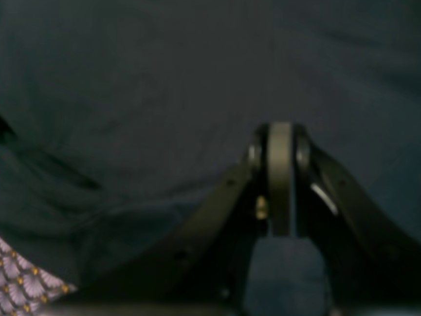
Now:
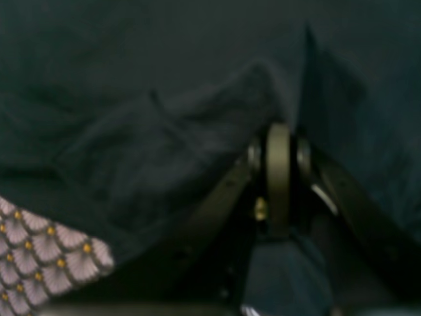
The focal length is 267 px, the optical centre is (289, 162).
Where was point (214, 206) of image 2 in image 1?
on the gripper
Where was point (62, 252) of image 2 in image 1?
hidden
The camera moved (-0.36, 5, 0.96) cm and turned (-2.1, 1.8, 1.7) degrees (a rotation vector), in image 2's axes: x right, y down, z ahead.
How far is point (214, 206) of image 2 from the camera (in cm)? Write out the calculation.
In image 1: it moves with the camera, so can't triangulate
Estimated depth ~ 7.3 cm
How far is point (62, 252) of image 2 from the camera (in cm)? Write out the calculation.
In image 1: hidden, so can't triangulate
Estimated depth ~ 21.0 cm
